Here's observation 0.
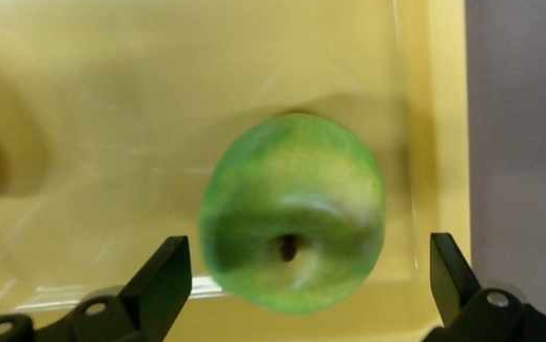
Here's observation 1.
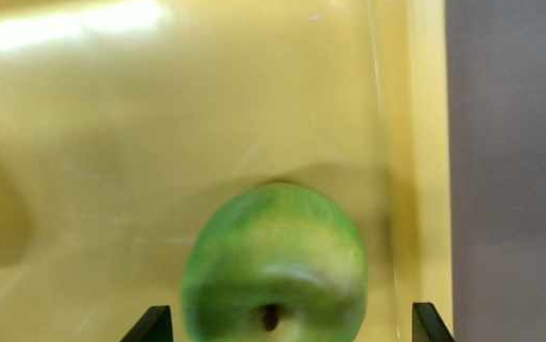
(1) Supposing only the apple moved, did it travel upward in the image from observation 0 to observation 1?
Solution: no
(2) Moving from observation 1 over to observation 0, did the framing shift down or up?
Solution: down
